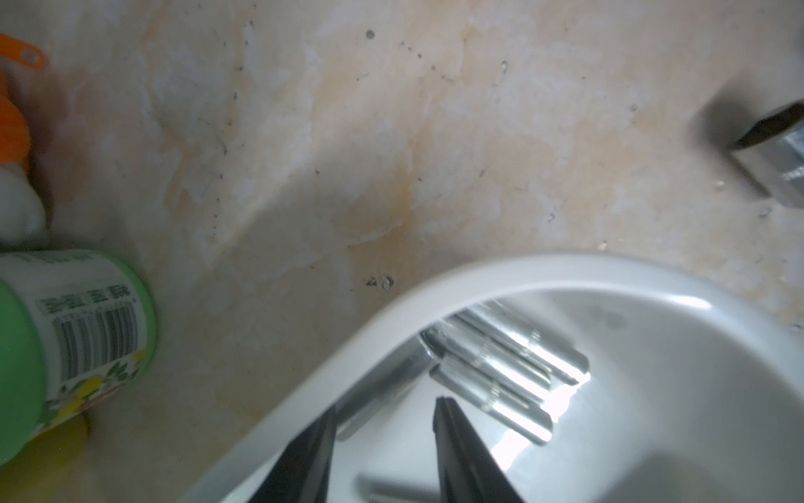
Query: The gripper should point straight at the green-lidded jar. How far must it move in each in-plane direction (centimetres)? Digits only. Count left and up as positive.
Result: (11.3, 2.6)
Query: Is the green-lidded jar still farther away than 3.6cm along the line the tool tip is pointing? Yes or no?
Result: No
